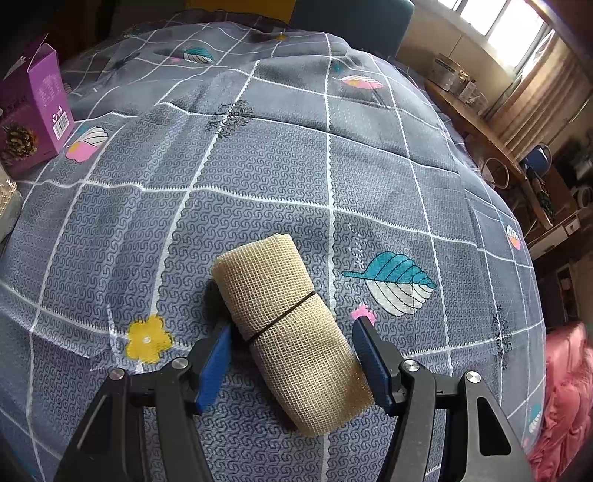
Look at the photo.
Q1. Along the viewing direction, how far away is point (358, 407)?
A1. around 9.5 cm

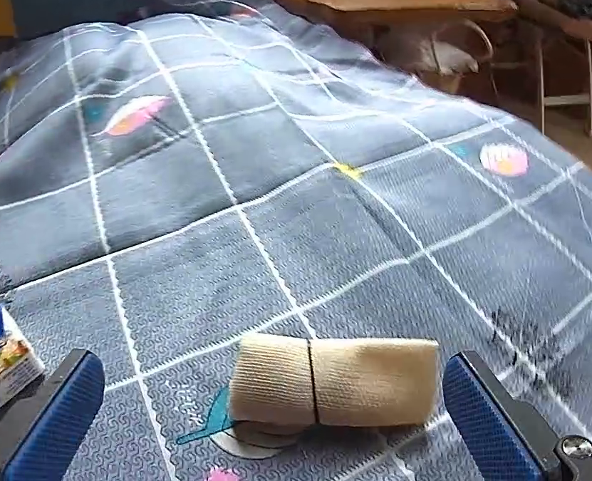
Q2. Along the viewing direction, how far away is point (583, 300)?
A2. around 27.3 cm

